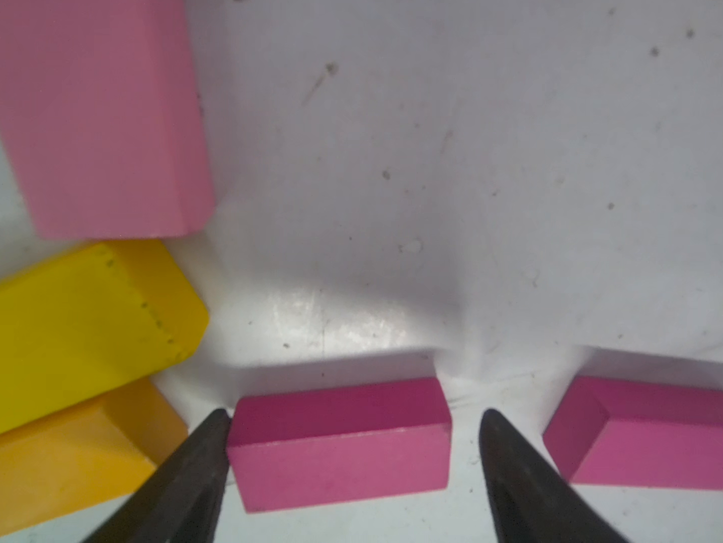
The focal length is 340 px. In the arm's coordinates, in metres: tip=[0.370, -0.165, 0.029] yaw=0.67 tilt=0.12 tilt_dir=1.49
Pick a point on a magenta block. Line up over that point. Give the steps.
Magenta block: pixel (338, 440)
Spot straight below the gripper: (360, 428)
Offset right in the picture ≈ -0.006 m
Offset up in the picture ≈ 0.004 m
Picture right, in the arm's axes = (cos(yaw), sin(yaw)) = (cos(0.67), sin(0.67)) = (0.784, 0.621)
Picture up, in the arm's axes = (-sin(yaw), cos(yaw)) = (-0.621, 0.784)
Move = offset right * picture right + offset up * picture up = -0.006 * (0.784, 0.621) + 0.004 * (-0.621, 0.784) = (-0.007, -0.001) m
Target = tip + move = (0.370, -0.165) + (-0.007, -0.001) = (0.363, -0.166) m
Length of the move = sqrt((-0.007)^2 + (-0.001)^2) = 0.007 m
Lined up before moving (within 0.02 m)? 0.007 < 0.02, so yes
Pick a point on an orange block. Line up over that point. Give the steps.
Orange block: pixel (42, 466)
Spot straight below the gripper: (360, 428)
Offset right in the picture ≈ -0.081 m
Offset up in the picture ≈ 0.001 m
Picture right, in the arm's axes = (cos(yaw), sin(yaw)) = (cos(0.67), sin(0.67)) = (0.784, 0.621)
Picture up, in the arm's axes = (-sin(yaw), cos(yaw)) = (-0.621, 0.784)
Move = offset right * picture right + offset up * picture up = -0.081 * (0.784, 0.621) + 0.001 * (-0.621, 0.784) = (-0.064, -0.050) m
Target = tip + move = (0.370, -0.165) + (-0.064, -0.050) = (0.306, -0.215) m
Length of the move = sqrt((-0.064)^2 + (-0.050)^2) = 0.081 m
Lined up before moving (within 0.02 m)? 0.081 >= 0.02, so no
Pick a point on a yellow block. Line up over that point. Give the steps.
Yellow block: pixel (31, 342)
Spot straight below the gripper: (360, 428)
Offset right in the picture ≈ -0.071 m
Offset up in the picture ≈ 0.036 m
Picture right, in the arm's axes = (cos(yaw), sin(yaw)) = (cos(0.67), sin(0.67)) = (0.784, 0.621)
Picture up, in the arm's axes = (-sin(yaw), cos(yaw)) = (-0.621, 0.784)
Move = offset right * picture right + offset up * picture up = -0.071 * (0.784, 0.621) + 0.036 * (-0.621, 0.784) = (-0.078, -0.016) m
Target = tip + move = (0.370, -0.165) + (-0.078, -0.016) = (0.292, -0.181) m
Length of the move = sqrt((-0.078)^2 + (-0.016)^2) = 0.080 m
Lined up before moving (within 0.02 m)? 0.080 >= 0.02, so no
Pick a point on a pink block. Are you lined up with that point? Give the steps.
Pink block: pixel (84, 85)
Spot straight below the gripper: (360, 428)
Offset right in the picture ≈ -0.044 m
Offset up in the picture ≈ 0.083 m
Picture right, in the arm's axes = (cos(yaw), sin(yaw)) = (cos(0.67), sin(0.67)) = (0.784, 0.621)
Picture up, in the arm's axes = (-sin(yaw), cos(yaw)) = (-0.621, 0.784)
Move = offset right * picture right + offset up * picture up = -0.044 * (0.784, 0.621) + 0.083 * (-0.621, 0.784) = (-0.086, 0.038) m
Target = tip + move = (0.370, -0.165) + (-0.086, 0.038) = (0.284, -0.127) m
Length of the move = sqrt((-0.086)^2 + 0.038^2) = 0.094 m
Lined up (within 0.02 m)? 0.094 >= 0.02, so no
